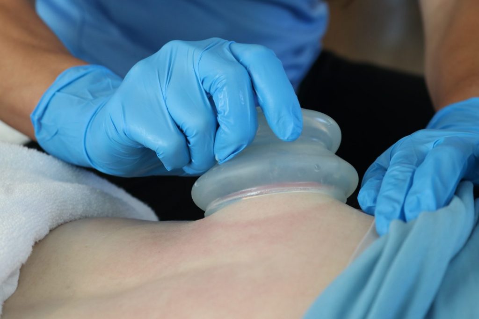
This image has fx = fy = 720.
farther of point 58,174 and point 298,238: Point 58,174
sensor-to-translucent suction cup distance: 374 millimetres
lens-to-point 152,90 distance: 405 millimetres
distance from camera to the blue latex glove at 167,109: 399 millimetres
point 226,185 camera range: 383 millimetres
